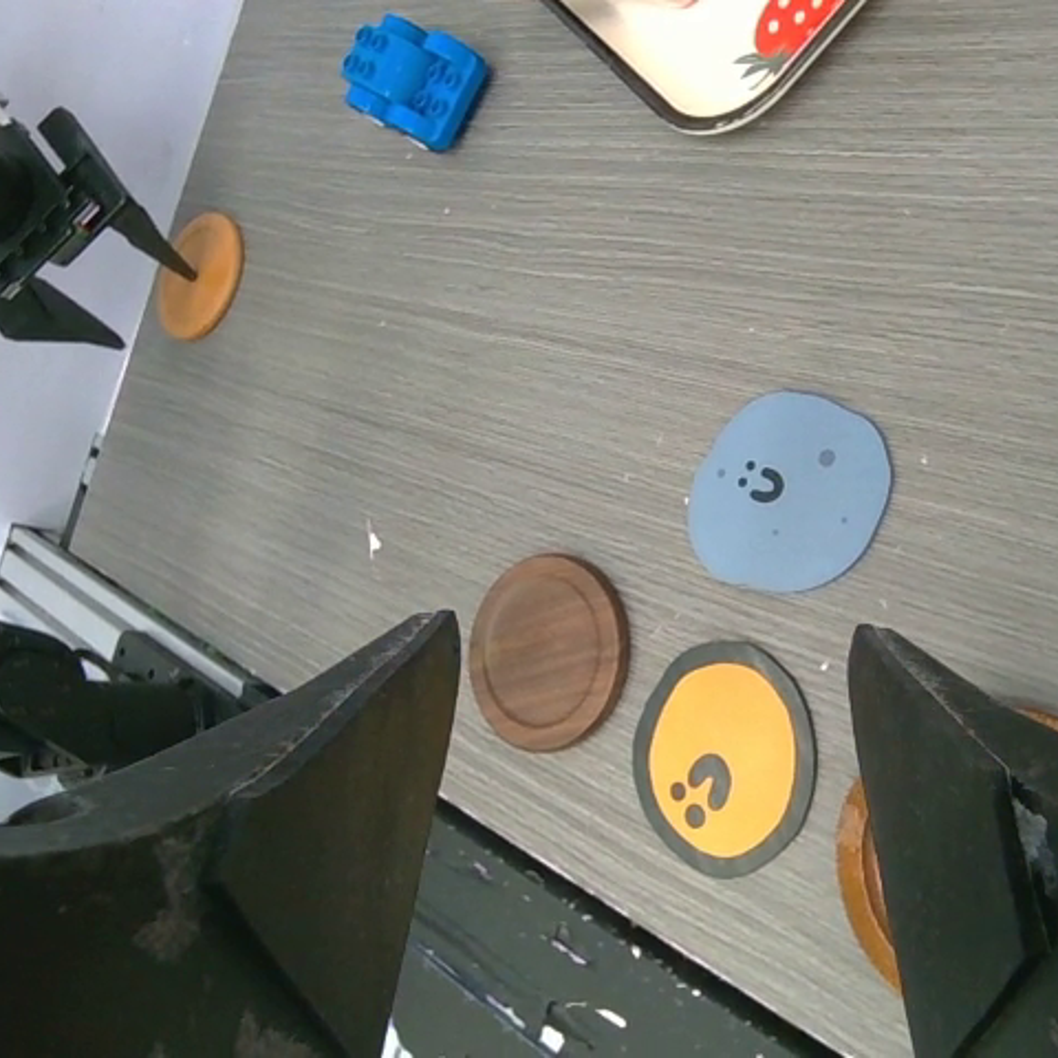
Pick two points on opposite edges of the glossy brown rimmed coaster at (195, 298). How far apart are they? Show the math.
Real size ≈ 9.0 cm
Edge pixels: (172, 335), (230, 219)
Size in pixels = √((230 − 172)² + (335 − 219)²) = 130 px
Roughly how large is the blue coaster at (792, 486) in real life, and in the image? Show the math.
Real size ≈ 8.1 cm
Edge pixels: (748, 587), (830, 402)
Size in pixels = √((830 − 748)² + (587 − 402)²) = 202 px
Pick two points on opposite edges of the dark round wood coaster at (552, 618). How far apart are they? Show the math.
Real size ≈ 8.7 cm
Edge pixels: (549, 556), (549, 750)
Size in pixels = 750 − 556 = 194 px
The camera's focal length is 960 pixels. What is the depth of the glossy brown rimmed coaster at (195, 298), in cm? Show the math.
Distance from the camera = focal length × real size ÷ size in pixels = 960 × 9.0 ÷ 130 = 66.5 cm
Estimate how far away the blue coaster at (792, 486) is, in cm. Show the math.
Distance from the camera = focal length × real size ÷ size in pixels = 960 × 8.1 ÷ 202 = 38.5 cm
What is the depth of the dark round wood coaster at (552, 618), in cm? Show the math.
Distance from the camera = focal length × real size ÷ size in pixels = 960 × 8.7 ÷ 194 = 43.1 cm
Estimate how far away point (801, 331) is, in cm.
39.5
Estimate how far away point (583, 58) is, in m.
0.490
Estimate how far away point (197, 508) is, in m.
0.616
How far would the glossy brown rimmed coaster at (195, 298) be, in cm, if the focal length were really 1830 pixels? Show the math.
Distance from the camera = focal length × real size ÷ size in pixels = 1830 × 9.0 ÷ 130 = 126.7 cm
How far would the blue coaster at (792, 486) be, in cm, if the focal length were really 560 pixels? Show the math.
Distance from the camera = focal length × real size ÷ size in pixels = 560 × 8.1 ÷ 202 = 22.5 cm
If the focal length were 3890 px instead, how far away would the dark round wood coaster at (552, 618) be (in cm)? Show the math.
Distance from the camera = focal length × real size ÷ size in pixels = 3890 × 8.7 ÷ 194 = 174.4 cm
